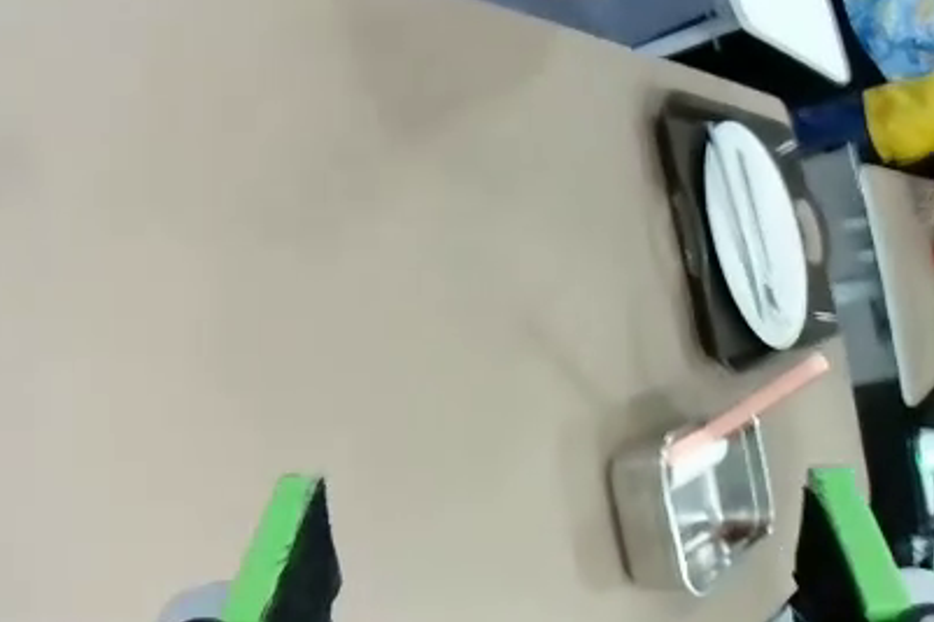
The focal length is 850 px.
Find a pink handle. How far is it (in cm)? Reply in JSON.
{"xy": [725, 425], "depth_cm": 62.8}
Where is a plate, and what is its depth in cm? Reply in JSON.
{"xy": [751, 208], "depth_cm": 93.8}
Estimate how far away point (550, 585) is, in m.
0.547
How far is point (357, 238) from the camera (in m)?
0.481
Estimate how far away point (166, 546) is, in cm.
34.0
